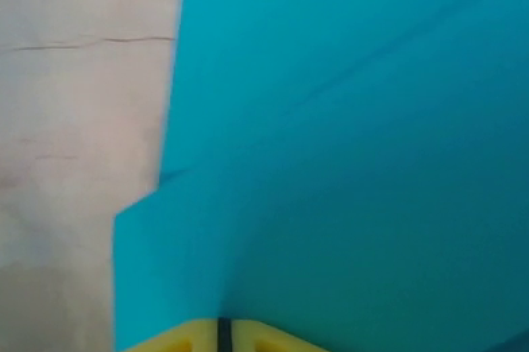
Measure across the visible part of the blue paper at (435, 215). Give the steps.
Actual size: about 3.7 cm
Endpoints: (356, 70), (503, 340)
Apparent size = sqrt((503 - 356)^2 + (340 - 70)^2) = 307 px
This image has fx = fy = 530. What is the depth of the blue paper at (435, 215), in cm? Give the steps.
Depth = focal length * actual size / apparent size = 530 * 3.7 / 307 = 6.4 cm
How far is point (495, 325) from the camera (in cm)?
6.2
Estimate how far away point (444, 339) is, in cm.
6.6
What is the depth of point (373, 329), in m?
0.073
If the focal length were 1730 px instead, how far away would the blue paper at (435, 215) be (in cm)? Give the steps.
Depth = focal length * actual size / apparent size = 1730 * 3.7 / 307 = 20.9 cm
